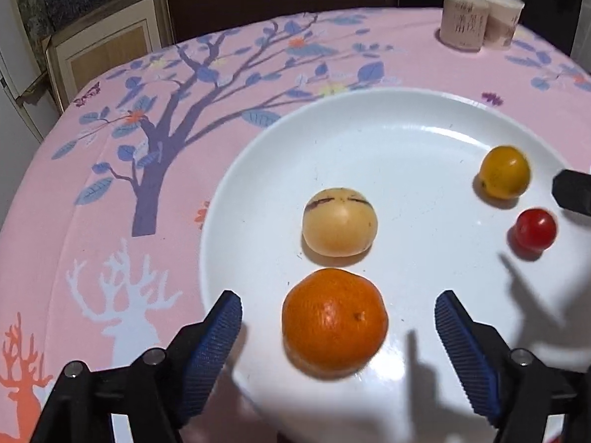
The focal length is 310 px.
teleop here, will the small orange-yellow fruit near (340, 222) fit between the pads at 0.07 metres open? yep
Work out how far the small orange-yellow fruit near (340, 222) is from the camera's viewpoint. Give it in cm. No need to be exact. 15 centimetres
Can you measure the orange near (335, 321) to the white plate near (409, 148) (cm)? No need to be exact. 16 centimetres
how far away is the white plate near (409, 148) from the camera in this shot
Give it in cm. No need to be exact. 23 centimetres
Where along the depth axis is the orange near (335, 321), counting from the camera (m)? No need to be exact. 0.12 metres
